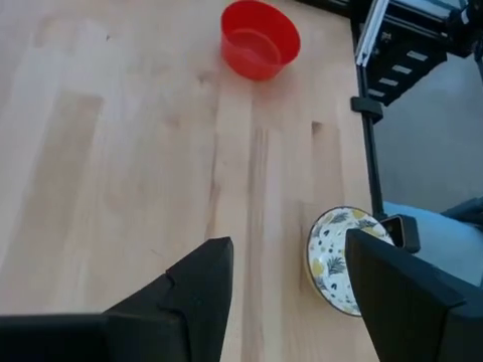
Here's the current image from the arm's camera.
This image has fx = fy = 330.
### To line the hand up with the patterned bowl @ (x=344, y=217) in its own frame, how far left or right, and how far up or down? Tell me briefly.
The gripper should go 9.4 cm right and 11.4 cm down.

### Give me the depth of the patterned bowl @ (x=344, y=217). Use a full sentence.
Along the camera's viewing axis, the patterned bowl is 38.8 cm out.

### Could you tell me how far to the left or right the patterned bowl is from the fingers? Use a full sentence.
The side-to-side move that centers the gripper on the patterned bowl is 9.4 cm right.

